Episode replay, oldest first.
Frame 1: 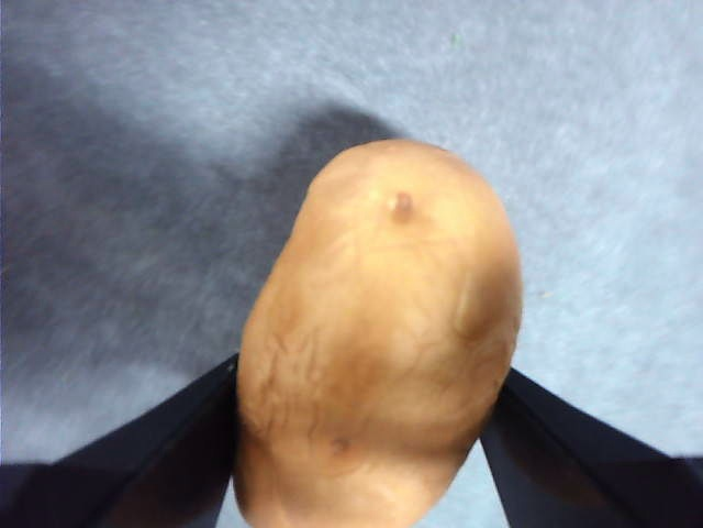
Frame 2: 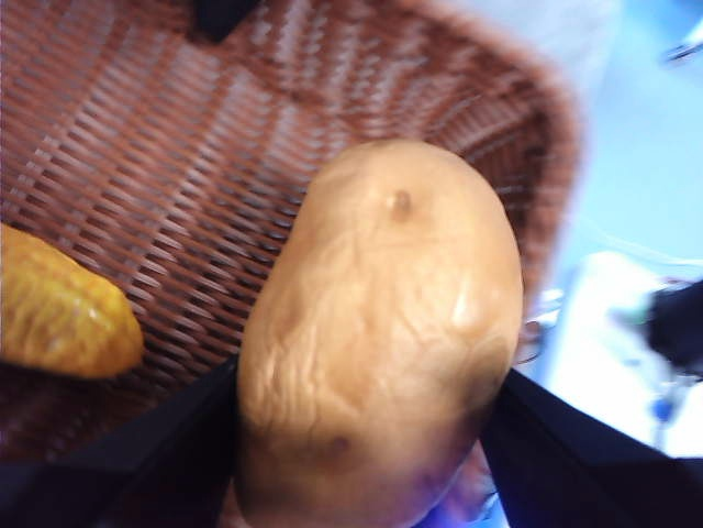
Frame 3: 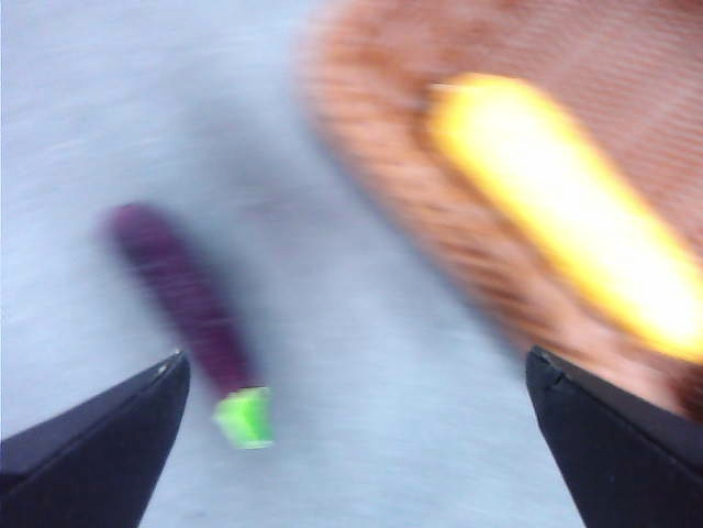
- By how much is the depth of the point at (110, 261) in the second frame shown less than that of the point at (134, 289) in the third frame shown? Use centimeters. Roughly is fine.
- 13 cm
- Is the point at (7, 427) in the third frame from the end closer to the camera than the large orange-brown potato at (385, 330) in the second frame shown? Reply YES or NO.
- NO
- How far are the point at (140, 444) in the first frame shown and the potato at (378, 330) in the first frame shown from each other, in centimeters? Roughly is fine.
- approx. 4 cm
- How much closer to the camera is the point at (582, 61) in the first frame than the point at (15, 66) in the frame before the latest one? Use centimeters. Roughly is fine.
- 7 cm
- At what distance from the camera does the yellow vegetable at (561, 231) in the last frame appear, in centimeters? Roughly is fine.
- approx. 29 cm
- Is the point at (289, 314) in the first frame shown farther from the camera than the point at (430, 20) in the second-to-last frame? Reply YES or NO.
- NO
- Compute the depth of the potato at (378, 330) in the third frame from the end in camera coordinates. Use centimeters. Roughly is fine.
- approx. 8 cm
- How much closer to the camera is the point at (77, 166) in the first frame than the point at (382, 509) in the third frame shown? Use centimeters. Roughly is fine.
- 16 cm
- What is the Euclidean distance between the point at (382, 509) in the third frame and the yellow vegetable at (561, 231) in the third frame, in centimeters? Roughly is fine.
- approx. 19 cm
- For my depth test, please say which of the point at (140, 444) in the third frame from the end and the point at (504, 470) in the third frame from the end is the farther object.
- the point at (504, 470) in the third frame from the end
